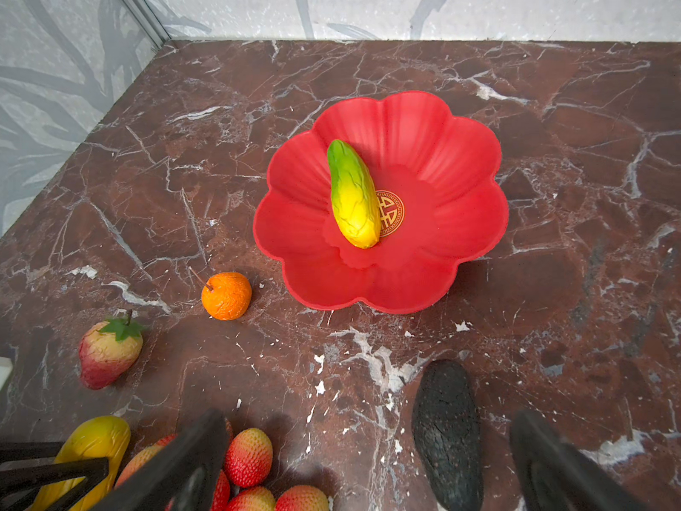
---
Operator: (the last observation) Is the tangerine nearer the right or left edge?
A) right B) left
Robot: B
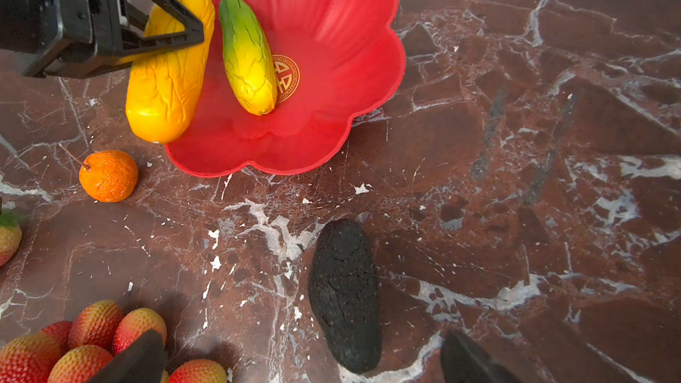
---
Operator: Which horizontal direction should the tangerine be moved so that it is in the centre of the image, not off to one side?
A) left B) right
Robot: B
